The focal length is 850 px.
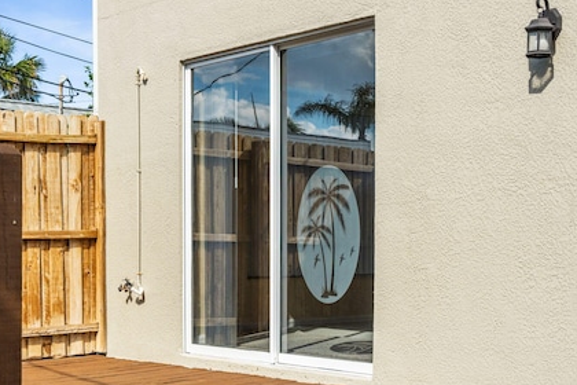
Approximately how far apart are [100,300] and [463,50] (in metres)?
3.62

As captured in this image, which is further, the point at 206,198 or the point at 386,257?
the point at 206,198

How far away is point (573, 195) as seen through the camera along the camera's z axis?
156 inches

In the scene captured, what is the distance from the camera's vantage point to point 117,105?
662 centimetres

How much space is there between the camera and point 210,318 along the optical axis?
590 cm

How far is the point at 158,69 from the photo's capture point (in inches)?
247

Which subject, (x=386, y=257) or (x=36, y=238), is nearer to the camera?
(x=386, y=257)

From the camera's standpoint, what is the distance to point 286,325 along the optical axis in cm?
532

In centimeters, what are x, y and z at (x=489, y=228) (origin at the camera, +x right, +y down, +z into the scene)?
(100, 18, 425)

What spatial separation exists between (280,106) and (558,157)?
193 centimetres

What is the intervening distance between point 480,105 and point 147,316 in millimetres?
3130

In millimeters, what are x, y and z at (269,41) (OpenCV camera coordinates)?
(-118, -950, 5430)

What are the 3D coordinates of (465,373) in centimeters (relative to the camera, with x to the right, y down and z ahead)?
(89, 91, 431)

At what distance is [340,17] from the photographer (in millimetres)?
4978

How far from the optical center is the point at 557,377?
156 inches

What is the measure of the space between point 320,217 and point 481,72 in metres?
1.36

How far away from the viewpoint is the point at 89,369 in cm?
598

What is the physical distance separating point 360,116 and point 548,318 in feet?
5.27

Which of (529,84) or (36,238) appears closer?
(529,84)

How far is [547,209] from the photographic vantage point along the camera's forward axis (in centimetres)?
404

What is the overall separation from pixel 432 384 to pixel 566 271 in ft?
3.21
